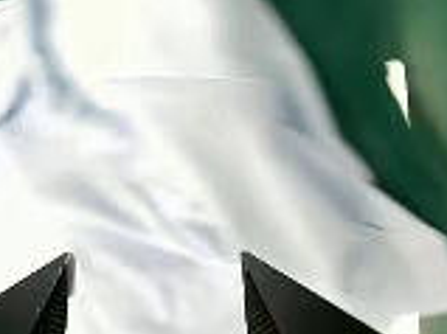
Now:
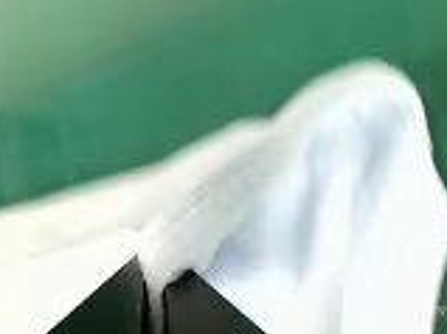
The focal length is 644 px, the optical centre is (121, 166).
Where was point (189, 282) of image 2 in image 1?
on the gripper
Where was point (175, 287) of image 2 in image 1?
on the gripper
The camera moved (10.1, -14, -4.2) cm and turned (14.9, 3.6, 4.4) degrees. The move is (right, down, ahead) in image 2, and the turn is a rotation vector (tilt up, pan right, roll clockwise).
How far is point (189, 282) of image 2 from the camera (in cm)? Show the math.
Same point in image 1: it moves with the camera, so can't triangulate
Depth ~ 14.3 cm
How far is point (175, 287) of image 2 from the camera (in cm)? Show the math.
Same point in image 1: it moves with the camera, so can't triangulate
Depth ~ 14.1 cm
